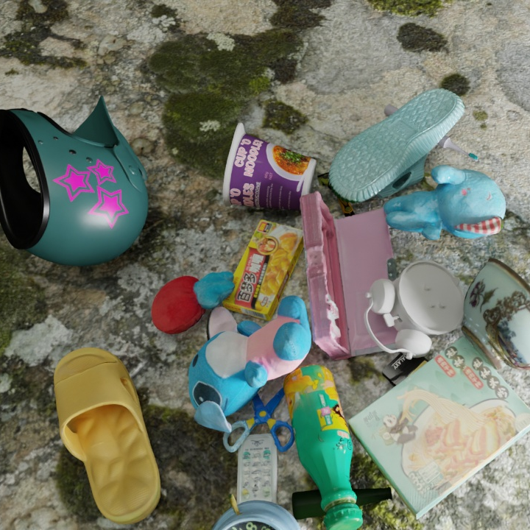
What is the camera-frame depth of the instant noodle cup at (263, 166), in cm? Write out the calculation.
Edge pixels: (226, 160), (312, 181)
True span across the view ≈ 13.8 cm
Apparent span = √((312 - 226)² + (181 - 160)²) = 89 px
Focal length ≈ 680 px
Distance = focal length · true span / apparent span = 680 · 13.8 / 89 = 105.4 cm
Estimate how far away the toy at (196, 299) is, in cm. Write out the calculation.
Edge pixels: (158, 329), (232, 272)
True span across the view ≈ 13.4 cm
Apparent span = √((232 - 158)² + (329 - 272)²) = 93 px
Distance = focal length · true span / apparent span = 680 · 13.4 / 93 = 98.0 cm
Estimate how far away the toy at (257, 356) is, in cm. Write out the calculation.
Edge pixels: (191, 404), (301, 298)
True span across the view ≈ 20.1 cm
Apparent span = √((301 - 191)² + (404 - 298)²) = 153 px
Distance = focal length · true span / apparent span = 680 · 20.1 / 153 = 89.3 cm
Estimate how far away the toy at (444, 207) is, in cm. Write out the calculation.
Edge pixels: (384, 205), (505, 201)
True span across the view ≈ 18.0 cm
Apparent span = √((505 - 384)² + (205 - 201)²) = 121 px
Distance = focal length · true span / apparent span = 680 · 18.0 / 121 = 101.2 cm
